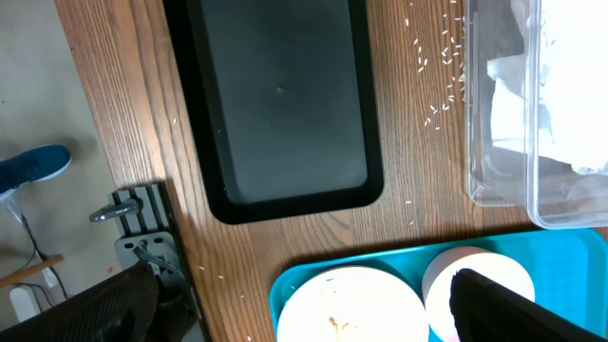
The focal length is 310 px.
Say the depth of point (x=375, y=207).
37.0 cm
Tell me how far it is between point (x=375, y=207) and point (x=167, y=292).
26.1 cm
How much distance separates the camera from point (x=68, y=213)?
130.1 cm
I'd like to know which is nearer the camera: point (x=351, y=19) or point (x=373, y=247).
Point (x=351, y=19)
Say the depth of point (x=167, y=292).
35.1 cm
Camera-to-point (x=150, y=235) range?
34.6 cm
